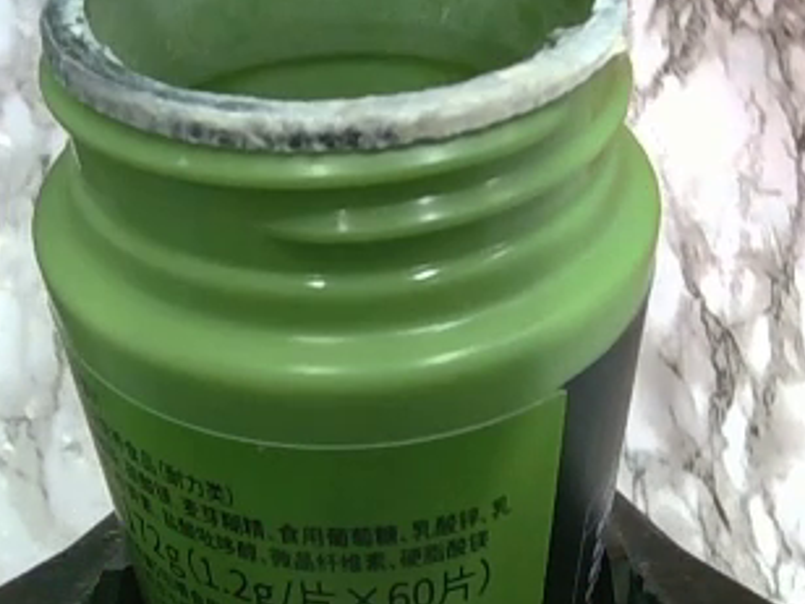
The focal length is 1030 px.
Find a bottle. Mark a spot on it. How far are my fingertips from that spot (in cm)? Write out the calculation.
Where the fingertips would meet: pixel (383, 494), depth ~ 14.9 cm
Bottle: pixel (346, 215), depth ~ 6.1 cm
Forward = object depth - fingertip depth = 6.1 - 14.9 = -8.8 cm
Right of the fingertips ~ 0.1 cm
Down from the fingertips ~ -2.8 cm
Distance = sqrt(forward**2 + right**2 + down**2) = sqrt((-8.8)**2 + 0.1**2 + (-2.8)**2) = 9.2 cm
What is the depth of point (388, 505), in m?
0.072
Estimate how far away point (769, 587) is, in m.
0.349
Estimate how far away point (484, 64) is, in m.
0.089
